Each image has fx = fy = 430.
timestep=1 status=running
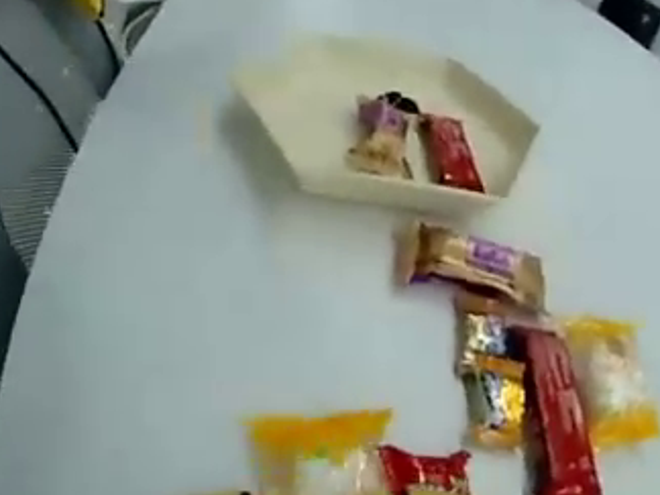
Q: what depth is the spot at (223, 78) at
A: About 33.8 centimetres.
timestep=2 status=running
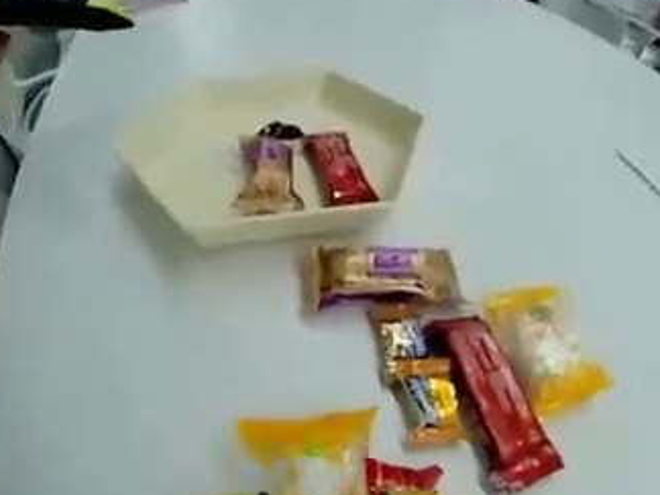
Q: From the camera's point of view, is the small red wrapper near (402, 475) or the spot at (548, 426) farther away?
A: It would be the spot at (548, 426).
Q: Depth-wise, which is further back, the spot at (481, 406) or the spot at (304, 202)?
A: The spot at (304, 202), it's more distant.
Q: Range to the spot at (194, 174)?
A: Somewhere near 29.4 centimetres.
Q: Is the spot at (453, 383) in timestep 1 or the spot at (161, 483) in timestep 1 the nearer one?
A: It's the spot at (161, 483) in timestep 1.
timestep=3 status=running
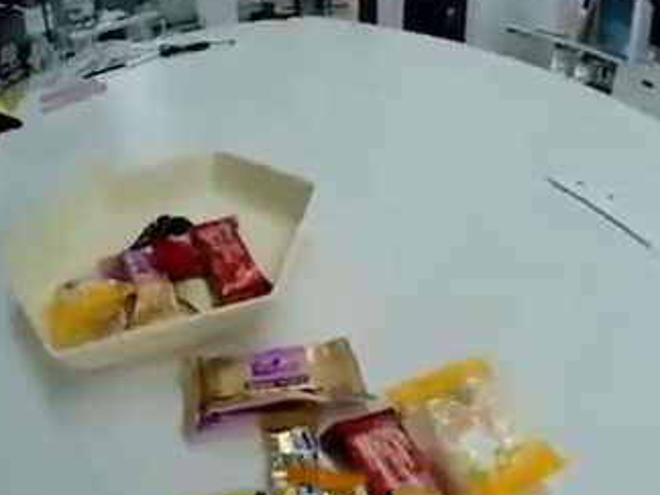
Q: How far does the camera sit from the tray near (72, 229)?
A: That's 28.9 centimetres.
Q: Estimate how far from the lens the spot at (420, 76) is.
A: About 72.1 centimetres from the camera.
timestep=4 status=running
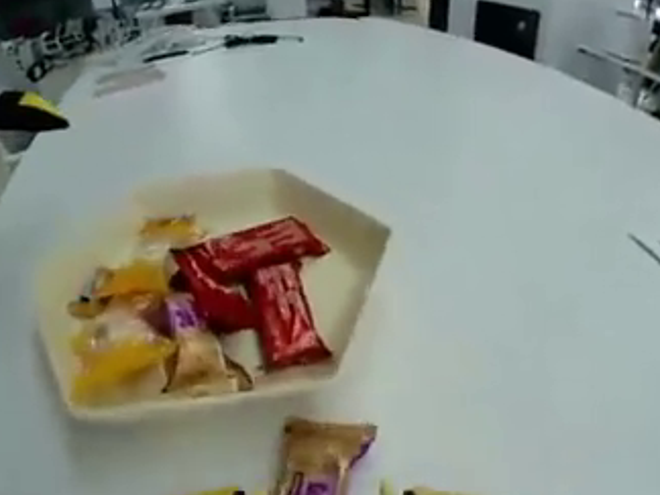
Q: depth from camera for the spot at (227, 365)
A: Estimated at 19.1 centimetres.
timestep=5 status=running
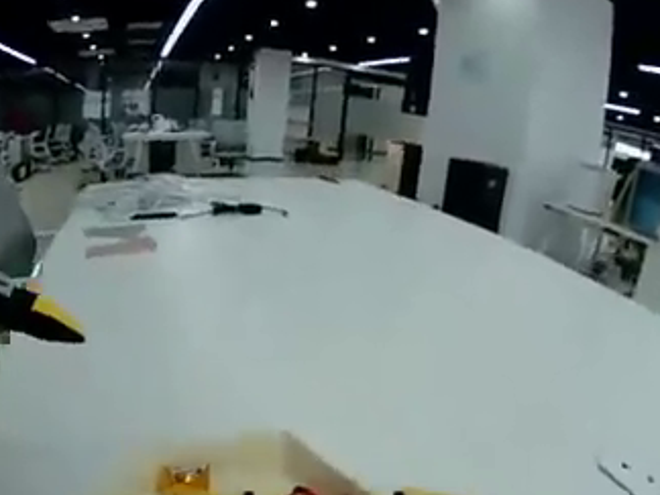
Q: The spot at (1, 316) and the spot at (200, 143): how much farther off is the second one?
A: That's about 505.9 centimetres.
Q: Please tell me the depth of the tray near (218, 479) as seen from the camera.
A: Around 29.2 centimetres.
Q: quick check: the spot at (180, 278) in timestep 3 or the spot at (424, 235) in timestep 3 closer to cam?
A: The closer one is the spot at (180, 278) in timestep 3.
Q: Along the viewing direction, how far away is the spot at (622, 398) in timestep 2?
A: 18.8 centimetres, roughly.
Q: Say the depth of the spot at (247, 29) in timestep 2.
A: Approximately 57.0 centimetres.
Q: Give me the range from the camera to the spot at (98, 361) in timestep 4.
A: 17.1 centimetres.
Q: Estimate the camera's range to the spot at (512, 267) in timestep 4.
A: About 28.2 centimetres.
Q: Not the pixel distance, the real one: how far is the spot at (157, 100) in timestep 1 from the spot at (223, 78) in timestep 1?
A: Estimated: 6.0 centimetres.
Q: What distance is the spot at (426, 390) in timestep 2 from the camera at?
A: Its depth is about 18.1 centimetres.
